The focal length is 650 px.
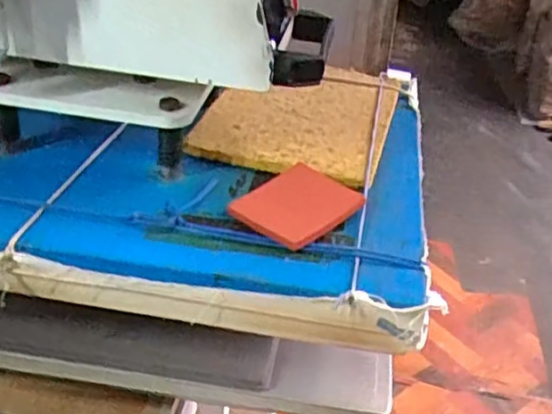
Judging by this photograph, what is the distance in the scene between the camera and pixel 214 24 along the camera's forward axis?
0.50 meters

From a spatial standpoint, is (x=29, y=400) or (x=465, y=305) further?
(x=465, y=305)

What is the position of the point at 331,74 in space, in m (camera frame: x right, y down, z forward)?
(0.066, -0.157, 0.770)

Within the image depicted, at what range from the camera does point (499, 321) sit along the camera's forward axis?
205.8 centimetres

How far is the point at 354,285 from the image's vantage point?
0.47 metres

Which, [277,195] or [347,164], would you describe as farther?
[347,164]

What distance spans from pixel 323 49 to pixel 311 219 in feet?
0.64

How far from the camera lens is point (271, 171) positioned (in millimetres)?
607

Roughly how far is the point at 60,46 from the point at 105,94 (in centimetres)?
5.2

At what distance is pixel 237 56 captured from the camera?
50.8cm

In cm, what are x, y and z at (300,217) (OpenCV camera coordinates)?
(2.0, 0.8, 51.7)

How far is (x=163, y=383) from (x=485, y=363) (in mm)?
1535

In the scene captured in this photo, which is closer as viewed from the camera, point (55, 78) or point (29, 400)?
point (55, 78)

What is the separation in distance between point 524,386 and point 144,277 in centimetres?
164.9

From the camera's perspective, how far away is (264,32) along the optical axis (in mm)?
497

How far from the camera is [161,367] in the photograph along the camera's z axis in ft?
1.88

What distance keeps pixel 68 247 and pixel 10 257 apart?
43 millimetres

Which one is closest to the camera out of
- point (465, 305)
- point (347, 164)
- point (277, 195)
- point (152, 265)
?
point (152, 265)

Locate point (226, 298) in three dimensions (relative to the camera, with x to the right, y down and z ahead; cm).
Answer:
(-3.7, 6.8, 48.6)

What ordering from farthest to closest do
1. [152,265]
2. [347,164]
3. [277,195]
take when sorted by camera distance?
[347,164], [277,195], [152,265]

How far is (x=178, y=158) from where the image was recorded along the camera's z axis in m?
0.60

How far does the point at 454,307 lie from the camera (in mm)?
2148

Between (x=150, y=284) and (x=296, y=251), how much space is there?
11.3 centimetres
